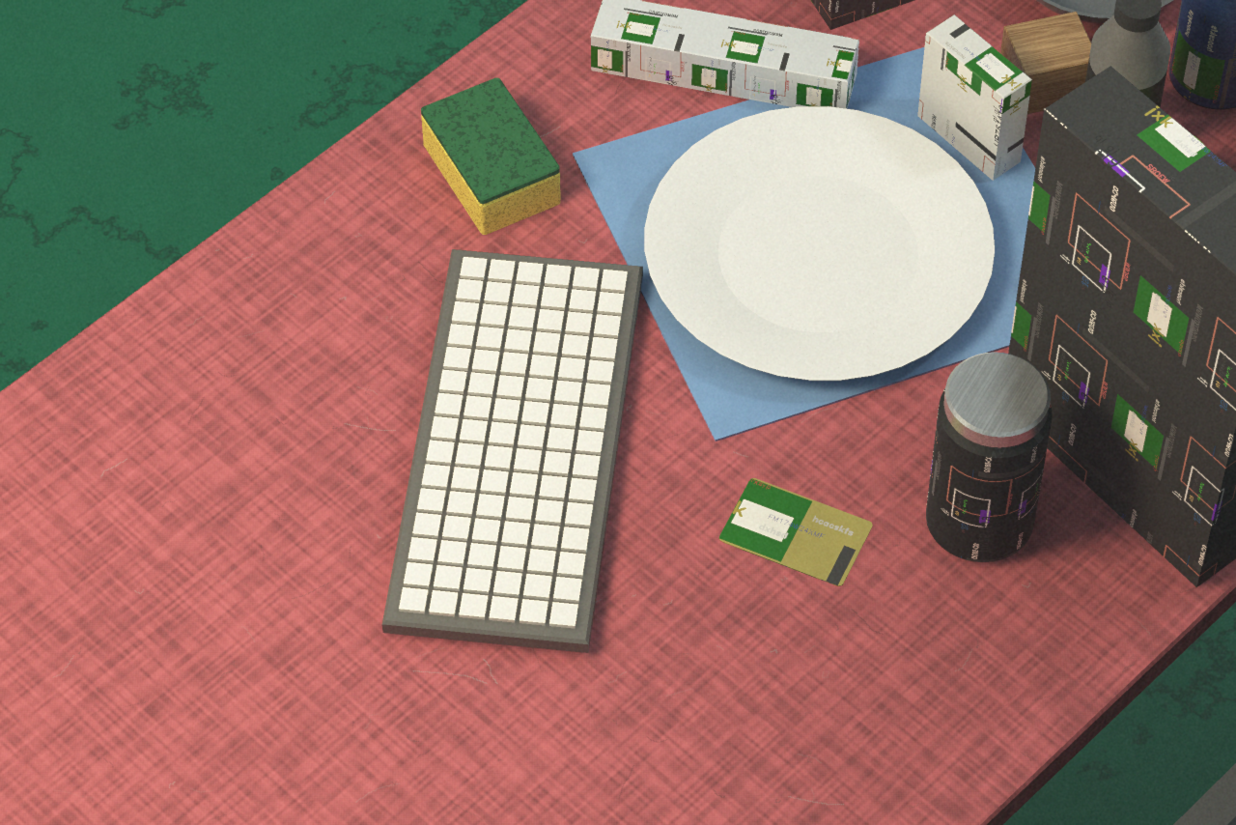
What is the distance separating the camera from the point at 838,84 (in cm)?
238.9

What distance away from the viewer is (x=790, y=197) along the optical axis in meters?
2.37

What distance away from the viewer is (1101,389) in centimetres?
215.2

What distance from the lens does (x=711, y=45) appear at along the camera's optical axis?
7.888 ft

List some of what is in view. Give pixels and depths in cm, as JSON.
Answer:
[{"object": "keyboard", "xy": [516, 452], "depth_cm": 223.2}]

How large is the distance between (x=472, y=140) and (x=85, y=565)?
40.2cm

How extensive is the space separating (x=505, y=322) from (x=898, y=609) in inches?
13.07

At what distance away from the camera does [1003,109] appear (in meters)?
2.32

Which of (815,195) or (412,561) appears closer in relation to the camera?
(412,561)

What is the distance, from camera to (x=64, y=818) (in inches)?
82.47

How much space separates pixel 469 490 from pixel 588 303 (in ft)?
0.55

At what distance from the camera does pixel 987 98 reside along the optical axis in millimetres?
2327

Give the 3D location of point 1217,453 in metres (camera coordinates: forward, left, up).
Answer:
(2.079, -0.361, -0.025)

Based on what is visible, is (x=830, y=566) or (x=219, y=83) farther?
(x=219, y=83)

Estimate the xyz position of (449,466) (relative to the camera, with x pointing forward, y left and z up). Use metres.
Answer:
(2.226, 0.109, -0.035)

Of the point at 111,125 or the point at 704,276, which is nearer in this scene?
the point at 704,276

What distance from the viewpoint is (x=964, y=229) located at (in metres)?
2.34

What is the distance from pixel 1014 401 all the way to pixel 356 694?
0.45 m
